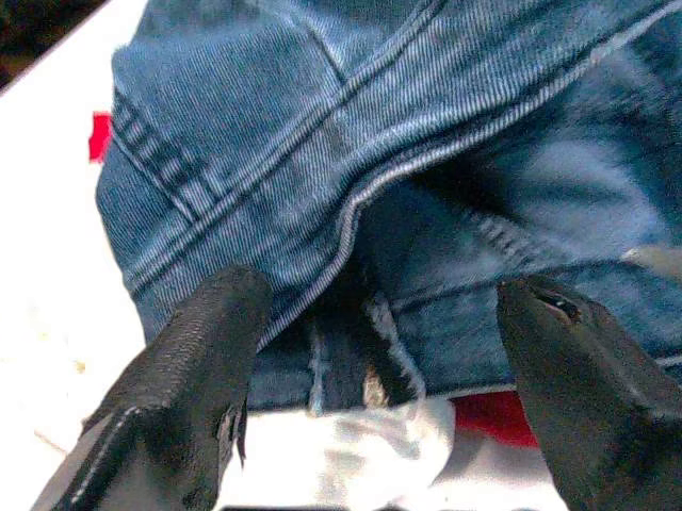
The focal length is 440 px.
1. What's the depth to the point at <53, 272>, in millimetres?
~246 millimetres
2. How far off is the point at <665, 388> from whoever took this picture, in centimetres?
~6.1 centimetres
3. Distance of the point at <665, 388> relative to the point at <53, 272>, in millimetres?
~281 millimetres
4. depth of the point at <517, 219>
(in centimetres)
~14.2 centimetres
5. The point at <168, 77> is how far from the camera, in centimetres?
~13.0 centimetres
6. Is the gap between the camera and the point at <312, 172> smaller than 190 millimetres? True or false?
true
